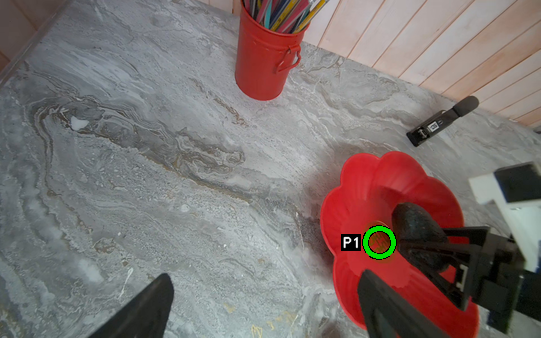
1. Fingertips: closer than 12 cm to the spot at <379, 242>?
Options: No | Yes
No
